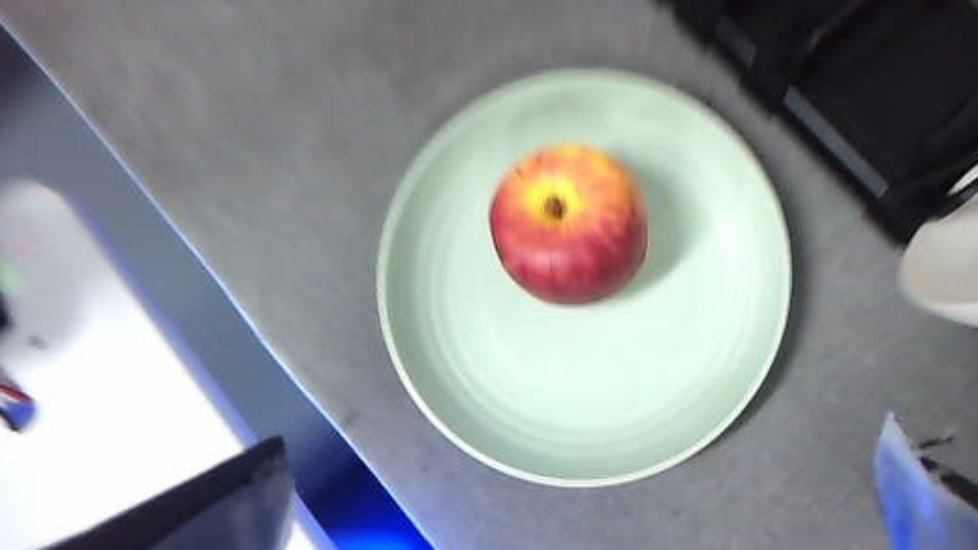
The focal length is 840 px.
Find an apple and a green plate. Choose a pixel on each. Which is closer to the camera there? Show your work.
Apple: pixel (567, 209), depth ≈ 36.7 cm
Green plate: pixel (597, 395), depth ≈ 42.3 cm
Comparison: 36.7 < 42.3
Closer: apple
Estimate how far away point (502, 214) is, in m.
0.378
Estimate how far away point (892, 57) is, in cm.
42.7
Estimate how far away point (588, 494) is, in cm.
41.8
